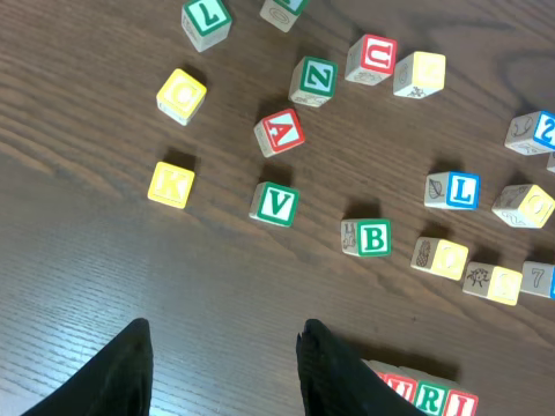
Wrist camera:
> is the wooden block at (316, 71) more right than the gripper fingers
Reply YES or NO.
YES
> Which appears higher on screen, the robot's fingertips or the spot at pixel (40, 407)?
the robot's fingertips
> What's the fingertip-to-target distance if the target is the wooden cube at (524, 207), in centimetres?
36.2 cm
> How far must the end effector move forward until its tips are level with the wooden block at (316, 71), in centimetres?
25.7 cm
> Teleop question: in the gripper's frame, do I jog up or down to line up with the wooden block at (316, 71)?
up
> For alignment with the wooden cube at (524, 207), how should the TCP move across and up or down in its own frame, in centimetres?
right 27.0 cm, down 7.3 cm
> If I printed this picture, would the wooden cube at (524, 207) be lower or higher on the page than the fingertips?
higher
